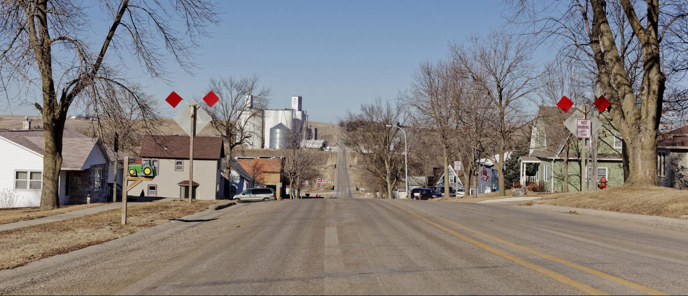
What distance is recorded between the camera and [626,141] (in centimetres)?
2002

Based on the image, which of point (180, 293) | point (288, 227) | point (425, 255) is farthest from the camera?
point (288, 227)

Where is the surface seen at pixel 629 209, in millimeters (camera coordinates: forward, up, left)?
(16422, -1849, -8567)

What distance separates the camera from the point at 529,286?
586cm

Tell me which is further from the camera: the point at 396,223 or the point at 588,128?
the point at 588,128

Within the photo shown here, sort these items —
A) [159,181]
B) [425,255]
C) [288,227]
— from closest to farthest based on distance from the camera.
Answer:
[425,255] → [288,227] → [159,181]

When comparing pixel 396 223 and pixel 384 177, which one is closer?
pixel 396 223

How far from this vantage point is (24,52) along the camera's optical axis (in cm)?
1748

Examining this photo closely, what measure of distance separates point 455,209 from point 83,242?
12.5 m

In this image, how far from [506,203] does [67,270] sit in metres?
22.6

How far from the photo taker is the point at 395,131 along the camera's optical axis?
207 ft

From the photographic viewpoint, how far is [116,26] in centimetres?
2173

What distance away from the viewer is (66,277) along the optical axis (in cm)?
740

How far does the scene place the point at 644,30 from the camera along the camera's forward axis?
763 inches

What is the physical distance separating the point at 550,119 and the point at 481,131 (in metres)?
7.19

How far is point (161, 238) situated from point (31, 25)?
11.1 meters

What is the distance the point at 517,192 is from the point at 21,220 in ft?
102

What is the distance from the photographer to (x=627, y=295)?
17.8 ft

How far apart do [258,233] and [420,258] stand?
198 inches

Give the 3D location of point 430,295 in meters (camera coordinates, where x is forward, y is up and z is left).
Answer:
(5.50, -1.48, -0.87)

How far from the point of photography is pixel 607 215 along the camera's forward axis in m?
16.4

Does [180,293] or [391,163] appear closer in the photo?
[180,293]

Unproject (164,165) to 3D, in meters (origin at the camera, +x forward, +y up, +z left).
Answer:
(55.09, -1.76, 18.14)
